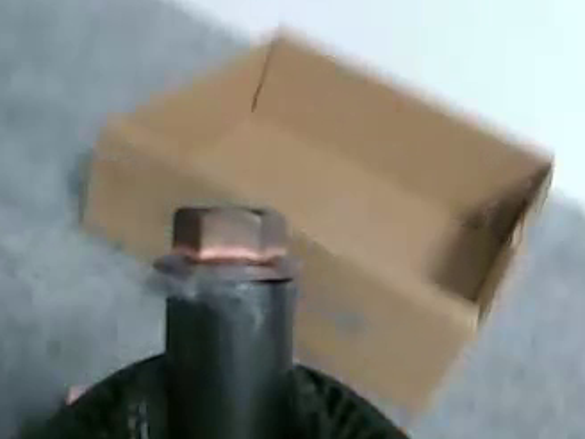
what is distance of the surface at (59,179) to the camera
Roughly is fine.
34 cm
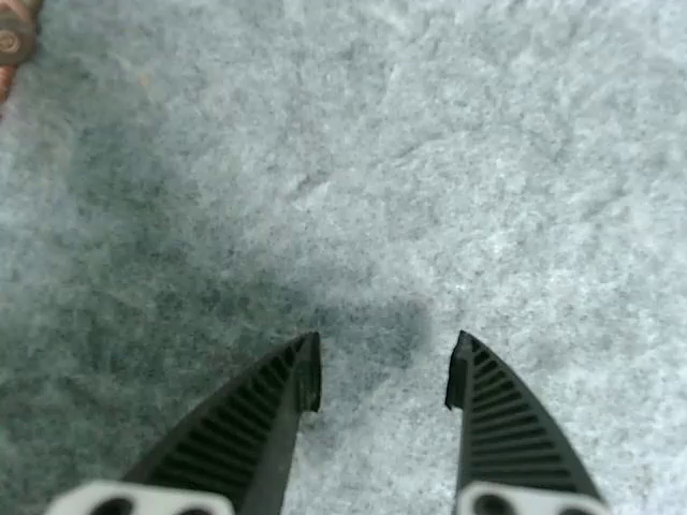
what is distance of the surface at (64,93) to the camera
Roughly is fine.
14 cm
